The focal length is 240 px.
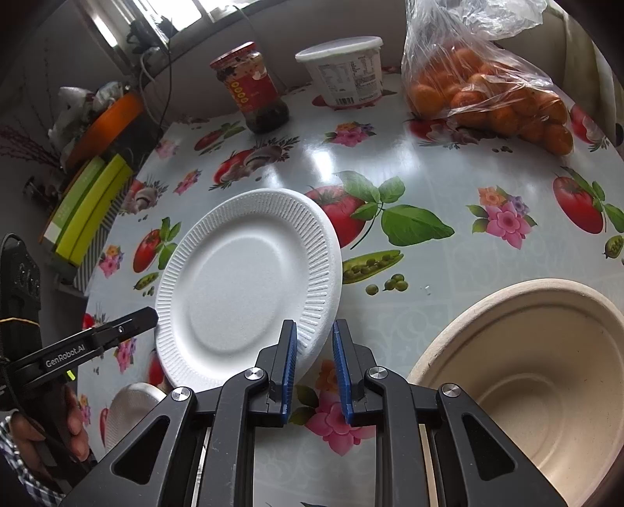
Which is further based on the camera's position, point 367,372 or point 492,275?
point 492,275

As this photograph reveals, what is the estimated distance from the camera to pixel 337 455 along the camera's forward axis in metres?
0.10

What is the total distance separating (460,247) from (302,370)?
4.86 inches

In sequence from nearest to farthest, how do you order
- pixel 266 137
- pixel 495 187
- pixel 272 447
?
pixel 272 447
pixel 495 187
pixel 266 137

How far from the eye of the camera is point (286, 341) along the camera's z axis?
0.344 ft

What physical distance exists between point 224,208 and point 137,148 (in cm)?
52.9

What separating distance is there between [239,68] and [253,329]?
0.970 feet

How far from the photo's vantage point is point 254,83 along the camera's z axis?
0.24 metres

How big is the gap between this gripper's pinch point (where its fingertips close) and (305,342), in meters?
0.01

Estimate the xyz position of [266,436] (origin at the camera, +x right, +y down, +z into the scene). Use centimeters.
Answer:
(-2.8, 10.6, 11.9)

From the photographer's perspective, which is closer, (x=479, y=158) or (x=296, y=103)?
(x=479, y=158)

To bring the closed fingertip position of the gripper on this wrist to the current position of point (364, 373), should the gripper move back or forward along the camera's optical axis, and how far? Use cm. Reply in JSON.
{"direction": "back", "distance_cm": 4.9}

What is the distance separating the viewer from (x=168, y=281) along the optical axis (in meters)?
0.20

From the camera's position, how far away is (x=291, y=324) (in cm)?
11.9

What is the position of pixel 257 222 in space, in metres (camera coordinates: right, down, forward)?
(-0.044, -0.035, 0.190)

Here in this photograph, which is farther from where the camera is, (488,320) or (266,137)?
(266,137)

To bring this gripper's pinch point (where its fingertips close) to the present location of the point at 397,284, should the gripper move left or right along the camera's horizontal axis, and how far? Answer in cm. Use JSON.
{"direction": "right", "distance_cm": 5.2}

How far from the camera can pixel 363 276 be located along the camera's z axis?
0.493 feet

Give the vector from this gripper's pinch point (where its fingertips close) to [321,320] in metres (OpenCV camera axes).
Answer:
(0.004, -0.008, -0.009)

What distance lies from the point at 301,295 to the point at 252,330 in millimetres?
43

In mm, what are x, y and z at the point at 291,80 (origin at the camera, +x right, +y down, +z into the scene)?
(-40, -378, 382)

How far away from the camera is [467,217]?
5.60 inches

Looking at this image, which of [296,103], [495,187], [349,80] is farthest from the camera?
[296,103]

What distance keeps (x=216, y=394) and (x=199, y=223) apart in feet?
0.58

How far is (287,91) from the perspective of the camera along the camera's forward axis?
0.38 m

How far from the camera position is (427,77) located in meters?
0.17

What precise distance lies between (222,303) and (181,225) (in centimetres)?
14.4
